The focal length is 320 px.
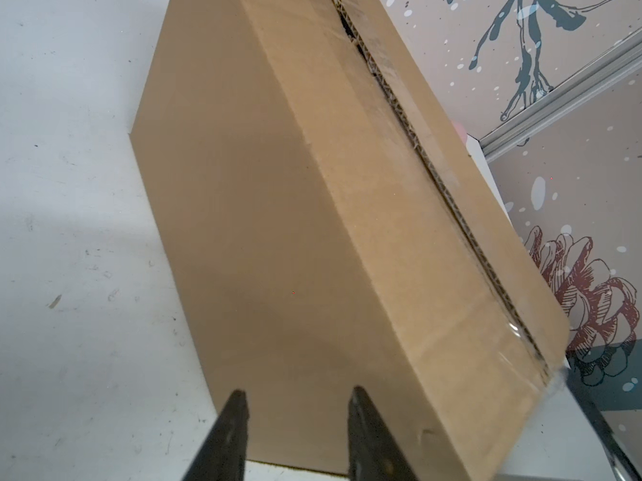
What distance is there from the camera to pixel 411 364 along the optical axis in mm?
103

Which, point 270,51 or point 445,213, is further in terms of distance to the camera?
point 445,213

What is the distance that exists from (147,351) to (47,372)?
5.0 centimetres

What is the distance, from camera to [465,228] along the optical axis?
0.153m

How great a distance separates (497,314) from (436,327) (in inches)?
1.57

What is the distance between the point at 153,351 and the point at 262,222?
0.124 meters

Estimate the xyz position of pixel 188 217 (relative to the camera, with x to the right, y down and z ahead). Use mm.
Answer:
(-81, -14, 192)

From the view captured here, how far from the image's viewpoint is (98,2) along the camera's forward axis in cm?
27.2

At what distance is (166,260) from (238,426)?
0.573 feet

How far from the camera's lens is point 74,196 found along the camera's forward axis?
0.205 meters

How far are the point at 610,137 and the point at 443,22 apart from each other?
365 millimetres

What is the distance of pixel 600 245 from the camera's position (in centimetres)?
60.5

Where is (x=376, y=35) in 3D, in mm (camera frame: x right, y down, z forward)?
(32, -111, 183)

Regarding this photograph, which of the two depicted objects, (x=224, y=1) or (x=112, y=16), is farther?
(x=112, y=16)

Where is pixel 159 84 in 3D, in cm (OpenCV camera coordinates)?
(-10.1, -9.1, 18.9)

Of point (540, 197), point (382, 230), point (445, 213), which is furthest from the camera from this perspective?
point (540, 197)

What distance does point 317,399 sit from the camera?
0.450ft

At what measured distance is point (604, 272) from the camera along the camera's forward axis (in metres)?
0.596

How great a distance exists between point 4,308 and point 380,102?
0.727 ft

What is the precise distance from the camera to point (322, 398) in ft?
0.442

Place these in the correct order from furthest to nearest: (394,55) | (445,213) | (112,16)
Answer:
(112,16)
(394,55)
(445,213)

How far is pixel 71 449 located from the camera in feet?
0.538

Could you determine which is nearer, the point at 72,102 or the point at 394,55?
the point at 394,55
